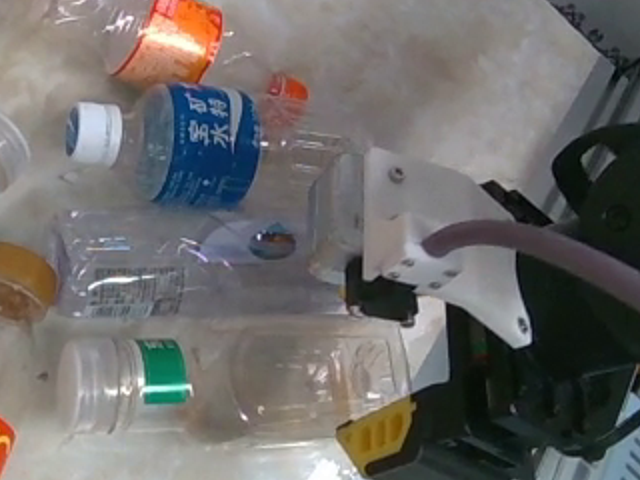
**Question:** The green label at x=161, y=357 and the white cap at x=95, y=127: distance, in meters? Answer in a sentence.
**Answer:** The Euclidean distance from the green label at x=161, y=357 to the white cap at x=95, y=127 measures 0.114 m.

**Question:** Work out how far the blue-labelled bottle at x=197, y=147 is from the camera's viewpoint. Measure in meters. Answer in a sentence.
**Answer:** The camera is separated from the blue-labelled bottle at x=197, y=147 by 0.379 m.

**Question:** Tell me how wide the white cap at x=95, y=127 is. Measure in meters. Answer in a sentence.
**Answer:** The physical width of the white cap at x=95, y=127 comes out to 0.027 m.

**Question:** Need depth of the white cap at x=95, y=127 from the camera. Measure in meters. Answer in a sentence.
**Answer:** The z-distance from the camera to the white cap at x=95, y=127 is 0.375 m.

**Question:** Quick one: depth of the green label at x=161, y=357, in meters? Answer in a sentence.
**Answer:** The camera's distance to the green label at x=161, y=357 comes out to 0.339 m.

